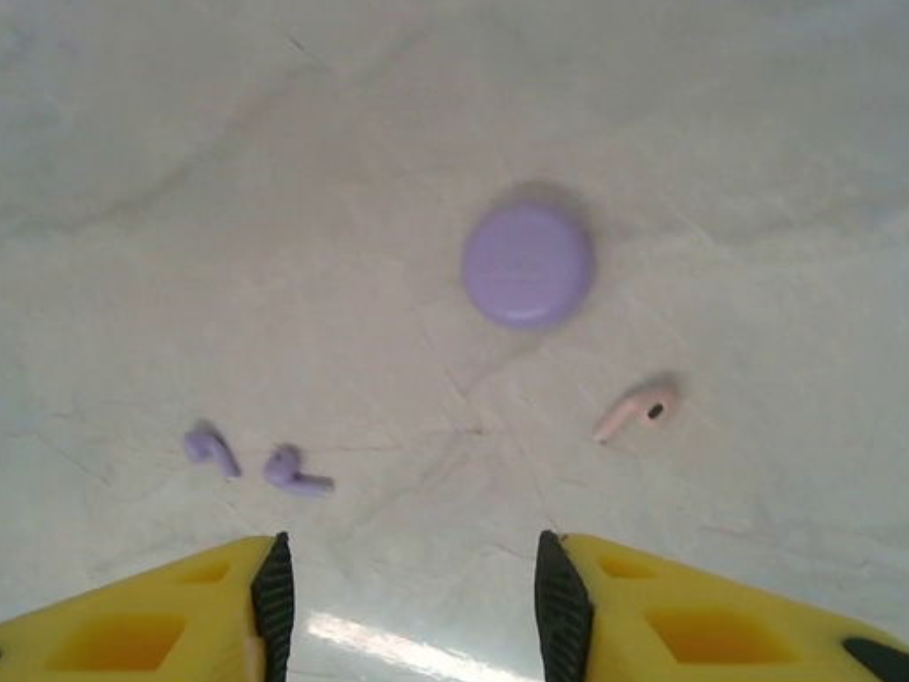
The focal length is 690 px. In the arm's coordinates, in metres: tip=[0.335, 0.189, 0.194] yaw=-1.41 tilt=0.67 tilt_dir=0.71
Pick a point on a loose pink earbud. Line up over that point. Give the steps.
Loose pink earbud: pixel (637, 410)
Where the gripper would land: (599, 443)
Error right in the picture ≈ 0.014 m
Error up in the picture ≈ 0.013 m
Picture right, in the arm's axes = (cos(yaw), sin(yaw)) = (cos(-1.41), sin(-1.41)) = (0.160, -0.987)
Picture up, in the arm's axes = (-sin(yaw), cos(yaw)) = (0.987, 0.160)
Move = error right × picture right + error up × picture up = 0.014 × (0.160, -0.987) + 0.013 × (0.987, 0.160) = (0.015, -0.012) m
Goal = tip + move = (0.335, 0.189) + (0.015, -0.012) = (0.350, 0.177) m
Distance to move = √(0.015² + (-0.012)²) = 0.019 m
Lined up before the move (within 0.02 m)? 0.019 < 0.02, so yes
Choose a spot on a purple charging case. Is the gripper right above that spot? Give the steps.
Purple charging case: pixel (528, 262)
Where the gripper would land: (599, 443)
Error right in the picture ≈ -0.020 m
Error up in the picture ≈ 0.068 m
Picture right, in the arm's axes = (cos(yaw), sin(yaw)) = (cos(-1.41), sin(-1.41)) = (0.160, -0.987)
Picture up, in the arm's axes = (-sin(yaw), cos(yaw)) = (0.987, 0.160)
Move = error right × picture right + error up × picture up = -0.020 × (0.160, -0.987) + 0.068 × (0.987, 0.160) = (0.064, 0.031) m
Goal = tip + move = (0.335, 0.189) + (0.064, 0.031) = (0.399, 0.220) m
Distance to move = √(0.064² + 0.031²) = 0.071 m
Lined up (within 0.02 m)? 0.071 ≥ 0.02, so no
